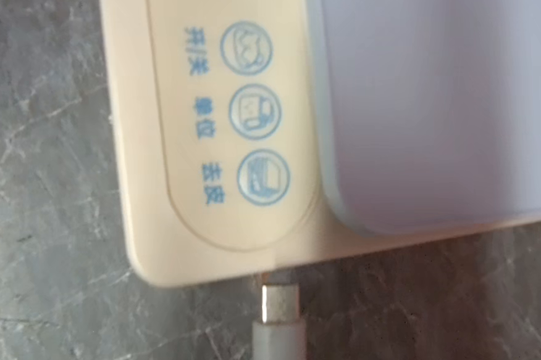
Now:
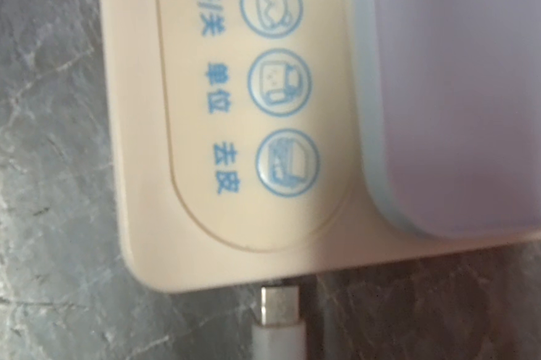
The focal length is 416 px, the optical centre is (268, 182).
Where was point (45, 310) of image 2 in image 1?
[21, 326]
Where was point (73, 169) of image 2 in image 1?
[55, 202]
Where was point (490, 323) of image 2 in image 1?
[417, 356]
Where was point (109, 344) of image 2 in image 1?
[77, 359]
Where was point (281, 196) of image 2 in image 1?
moved
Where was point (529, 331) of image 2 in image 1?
out of view
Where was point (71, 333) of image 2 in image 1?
[43, 347]
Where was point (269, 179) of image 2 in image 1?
moved
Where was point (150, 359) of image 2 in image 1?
out of view
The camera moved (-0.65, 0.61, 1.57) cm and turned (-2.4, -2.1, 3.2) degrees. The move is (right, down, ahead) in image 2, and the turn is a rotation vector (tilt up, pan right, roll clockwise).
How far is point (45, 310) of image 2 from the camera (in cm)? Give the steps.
Same point in image 1: (21, 326)
Lens distortion: small, but non-square pixels can throw off triangulation
Depth by eye: about 9.1 cm
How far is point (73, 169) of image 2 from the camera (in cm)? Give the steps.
Same point in image 1: (55, 202)
Lens distortion: small
Without the rotation = (55, 202) rotated by (2.4, 2.1, -3.2) degrees = (75, 196)
Shift in y = 196 - 169 = 27 px
Pixels from centre = 196 - 182 = 14 px
Depth = (focal length * move down - pixels from centre * move ahead) / shift = (416 * 0.61 - 14 * 1.57) / 27 = (253.76 - 21.98) / 27 = 231.78 / 27 = 8.6 cm
